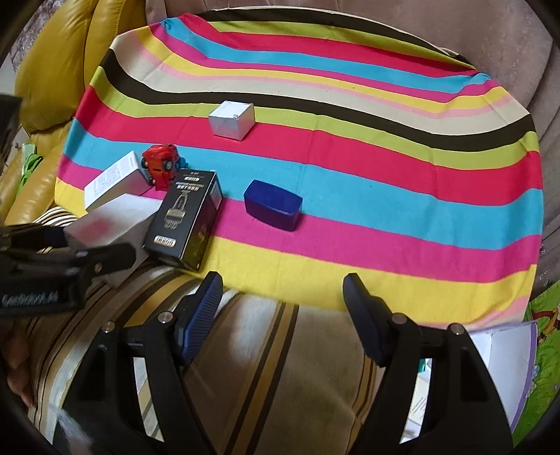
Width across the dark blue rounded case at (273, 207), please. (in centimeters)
~3.5 cm
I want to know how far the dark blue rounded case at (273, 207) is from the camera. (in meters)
~0.177 m
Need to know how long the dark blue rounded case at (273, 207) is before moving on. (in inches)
~2.0 in
